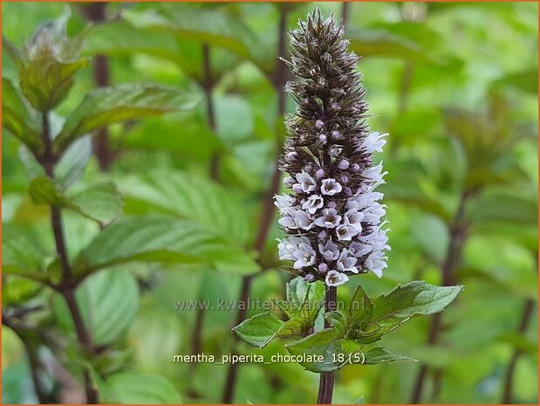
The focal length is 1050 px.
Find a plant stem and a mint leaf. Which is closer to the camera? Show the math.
Plant stem: at (268, 199), depth ≈ 25.9 cm
Mint leaf: at (119, 109), depth ≈ 20.2 cm
Depths: 20.2 < 25.9
Answer: mint leaf
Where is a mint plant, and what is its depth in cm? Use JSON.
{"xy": [334, 218], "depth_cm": 15.7}
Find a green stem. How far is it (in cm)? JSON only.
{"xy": [64, 261], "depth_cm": 20.8}
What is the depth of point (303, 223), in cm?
15.9
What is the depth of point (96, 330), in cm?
23.4
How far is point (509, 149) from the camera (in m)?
0.285
